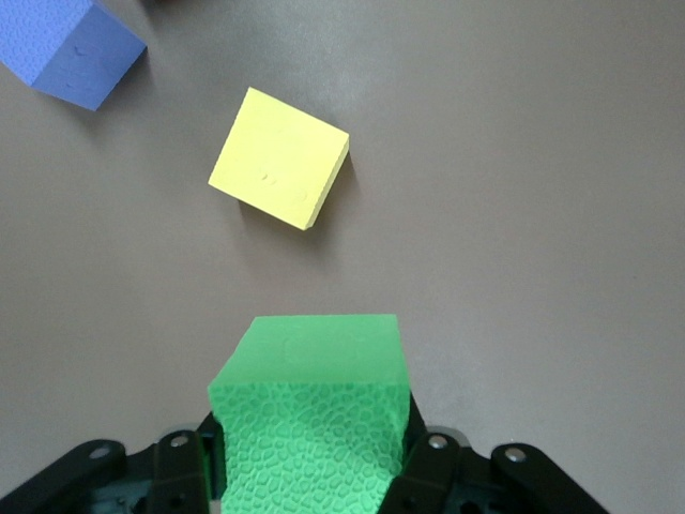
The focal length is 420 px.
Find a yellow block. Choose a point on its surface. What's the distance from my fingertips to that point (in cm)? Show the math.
Where the fingertips would meet: pixel (319, 418), depth ≈ 16.4 cm
Yellow block: pixel (280, 159), depth ≈ 23.7 cm
Forward = object depth - fingertip depth = 23.7 - 16.4 = 7.3 cm
Right of the fingertips ≈ -2.7 cm
Down from the fingertips ≈ -12.1 cm
Straight-line distance = √(forward² + right² + down²) = √(7.3² + (-2.7)² + (-12.1)²) = 14.4 cm
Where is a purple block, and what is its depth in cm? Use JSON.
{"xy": [73, 51], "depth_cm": 24.0}
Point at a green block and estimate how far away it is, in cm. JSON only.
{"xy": [311, 412], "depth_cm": 11.7}
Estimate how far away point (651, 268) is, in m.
0.302
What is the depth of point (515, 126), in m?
0.290
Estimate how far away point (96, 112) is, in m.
0.293
